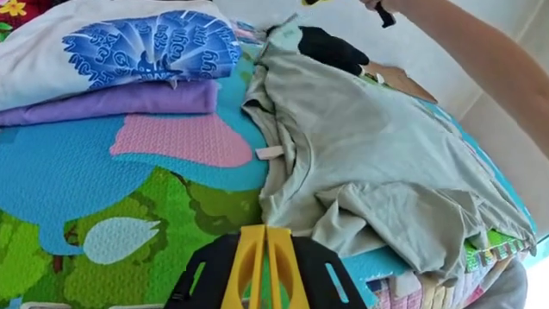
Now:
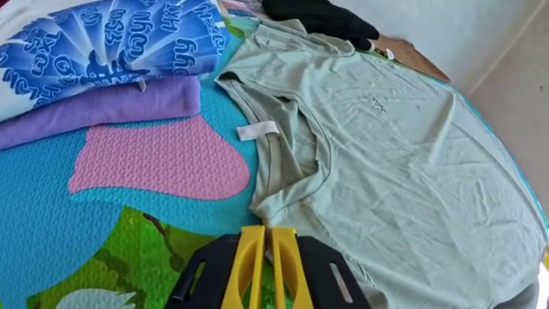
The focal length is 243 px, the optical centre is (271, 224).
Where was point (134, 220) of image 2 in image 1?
[163, 175]
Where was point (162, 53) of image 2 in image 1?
[193, 60]
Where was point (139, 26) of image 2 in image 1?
[178, 38]
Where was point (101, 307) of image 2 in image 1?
[130, 230]
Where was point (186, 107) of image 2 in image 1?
[206, 104]
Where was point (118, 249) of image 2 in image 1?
[149, 191]
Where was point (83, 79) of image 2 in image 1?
[133, 71]
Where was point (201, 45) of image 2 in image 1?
[221, 56]
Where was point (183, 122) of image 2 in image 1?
[202, 116]
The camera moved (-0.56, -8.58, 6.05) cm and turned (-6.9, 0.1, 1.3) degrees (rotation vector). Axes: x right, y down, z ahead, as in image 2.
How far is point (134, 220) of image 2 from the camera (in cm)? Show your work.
Same point in image 1: (163, 175)
Lens distortion: too large to triangulate
Depth by eye: about 20.7 cm
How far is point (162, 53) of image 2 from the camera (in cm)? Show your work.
Same point in image 1: (193, 60)
Lens distortion: too large to triangulate
Depth by eye: about 18.0 cm
